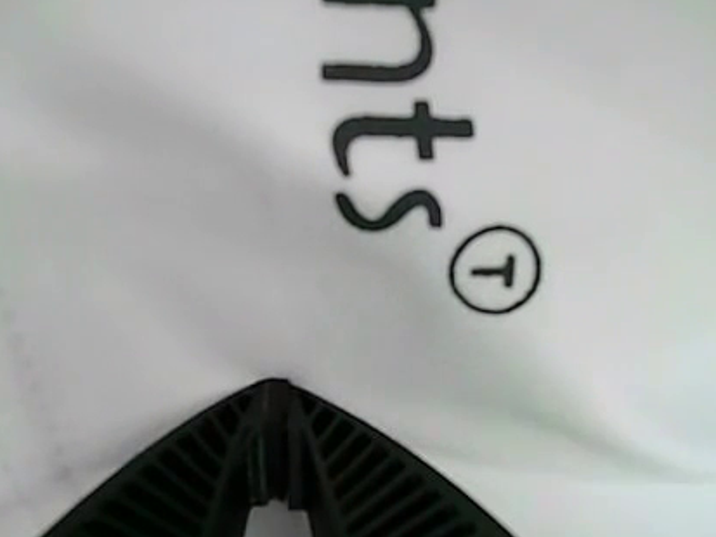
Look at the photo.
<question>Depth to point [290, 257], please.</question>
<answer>roughly 12.4 cm</answer>
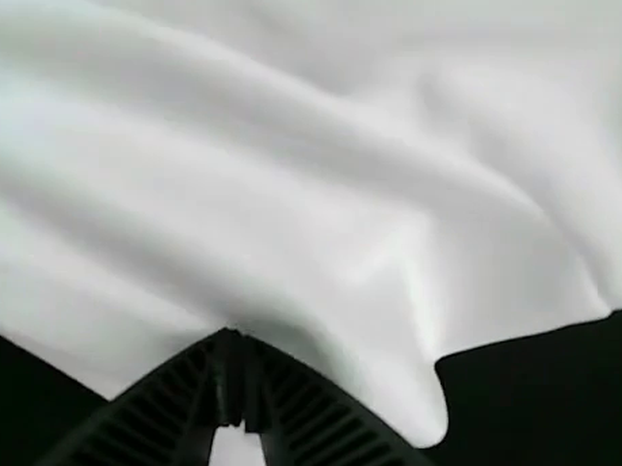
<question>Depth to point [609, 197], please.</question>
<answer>roughly 12.4 cm</answer>
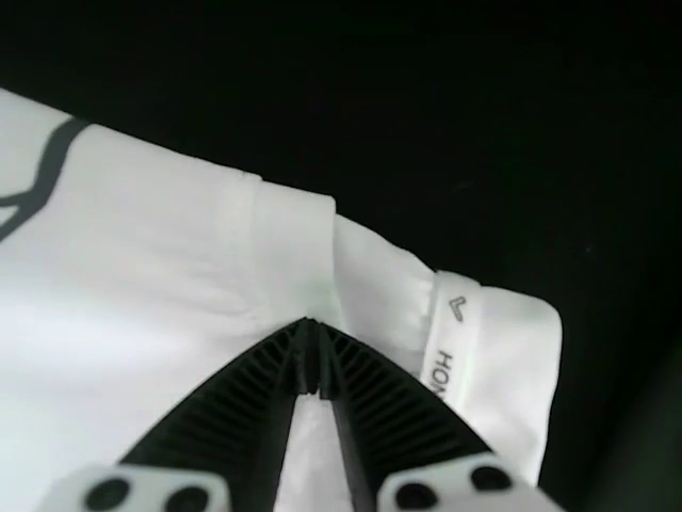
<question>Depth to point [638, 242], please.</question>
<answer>roughly 13.2 cm</answer>
